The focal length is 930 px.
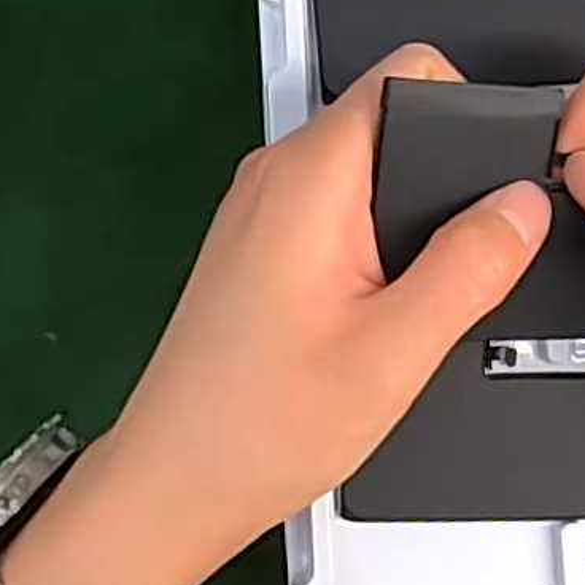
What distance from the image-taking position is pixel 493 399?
0.940 ft

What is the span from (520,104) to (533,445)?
12.1cm

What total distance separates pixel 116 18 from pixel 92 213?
0.225 feet

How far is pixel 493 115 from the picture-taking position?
21.0 centimetres

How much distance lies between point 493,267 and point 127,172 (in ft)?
0.545

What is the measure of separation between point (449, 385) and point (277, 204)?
0.105 metres

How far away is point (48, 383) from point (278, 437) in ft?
0.465

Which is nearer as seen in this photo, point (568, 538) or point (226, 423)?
point (226, 423)

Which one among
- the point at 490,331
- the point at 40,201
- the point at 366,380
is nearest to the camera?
the point at 366,380

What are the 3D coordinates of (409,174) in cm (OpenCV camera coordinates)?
(2.7, -2.7, 21.1)

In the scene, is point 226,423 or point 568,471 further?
point 568,471

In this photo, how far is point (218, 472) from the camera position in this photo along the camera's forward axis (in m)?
0.212

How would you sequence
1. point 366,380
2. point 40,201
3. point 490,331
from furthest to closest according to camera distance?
point 40,201
point 490,331
point 366,380

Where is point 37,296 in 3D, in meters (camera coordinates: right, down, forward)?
(-0.084, 0.000, 0.327)

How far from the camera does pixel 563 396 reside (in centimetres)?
28.7

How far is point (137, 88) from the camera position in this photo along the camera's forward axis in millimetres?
327

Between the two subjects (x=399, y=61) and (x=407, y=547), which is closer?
(x=399, y=61)

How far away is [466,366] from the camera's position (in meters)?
0.285

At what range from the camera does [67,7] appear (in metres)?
0.326

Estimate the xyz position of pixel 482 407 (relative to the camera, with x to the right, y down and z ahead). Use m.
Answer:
(0.058, 0.035, 0.286)

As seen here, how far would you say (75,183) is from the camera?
32.8 cm

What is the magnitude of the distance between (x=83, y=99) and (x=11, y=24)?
3.6cm

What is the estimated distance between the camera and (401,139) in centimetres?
20.7
